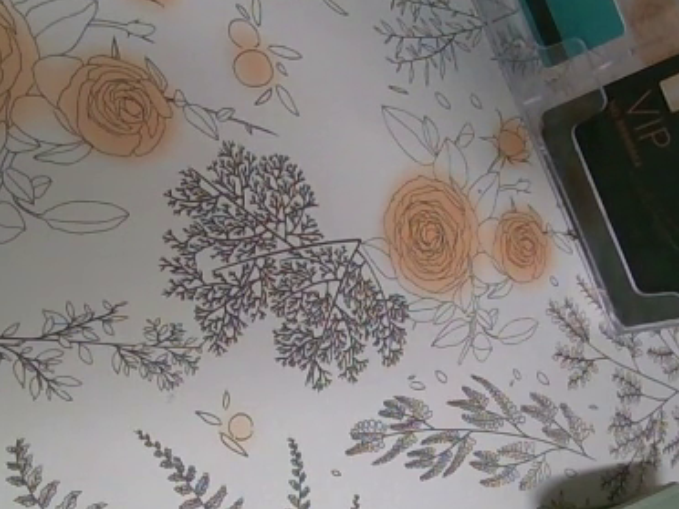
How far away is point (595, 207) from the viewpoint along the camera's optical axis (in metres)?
0.270

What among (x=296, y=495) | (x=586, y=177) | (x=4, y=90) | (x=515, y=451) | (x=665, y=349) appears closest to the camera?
(x=4, y=90)

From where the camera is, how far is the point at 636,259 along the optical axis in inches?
10.53

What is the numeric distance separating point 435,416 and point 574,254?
0.092m

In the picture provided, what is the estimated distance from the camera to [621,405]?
0.908 feet

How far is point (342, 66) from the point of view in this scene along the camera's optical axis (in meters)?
0.227

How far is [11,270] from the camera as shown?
0.166 metres

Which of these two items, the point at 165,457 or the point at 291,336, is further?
the point at 291,336

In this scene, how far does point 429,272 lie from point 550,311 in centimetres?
5.8

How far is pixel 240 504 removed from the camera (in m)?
0.187

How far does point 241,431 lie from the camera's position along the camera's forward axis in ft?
0.626

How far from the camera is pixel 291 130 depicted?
8.41 inches

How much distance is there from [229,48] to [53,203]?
0.068 meters

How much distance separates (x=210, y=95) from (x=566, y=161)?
0.140 m

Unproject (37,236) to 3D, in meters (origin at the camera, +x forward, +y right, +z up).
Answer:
(0.171, -0.073, 0.004)

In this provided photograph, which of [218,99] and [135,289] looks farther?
[218,99]

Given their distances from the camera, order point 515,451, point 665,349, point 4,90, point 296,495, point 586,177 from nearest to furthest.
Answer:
point 4,90 → point 296,495 → point 515,451 → point 586,177 → point 665,349

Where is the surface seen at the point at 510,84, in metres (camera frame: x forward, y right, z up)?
(0.268, 0.063, 0.063)

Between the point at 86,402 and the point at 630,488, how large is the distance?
0.211 metres

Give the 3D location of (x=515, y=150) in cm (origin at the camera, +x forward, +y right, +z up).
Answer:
(26.4, 6.5, 3.8)

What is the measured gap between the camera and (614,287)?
27.8 centimetres

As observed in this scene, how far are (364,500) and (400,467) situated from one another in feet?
0.053
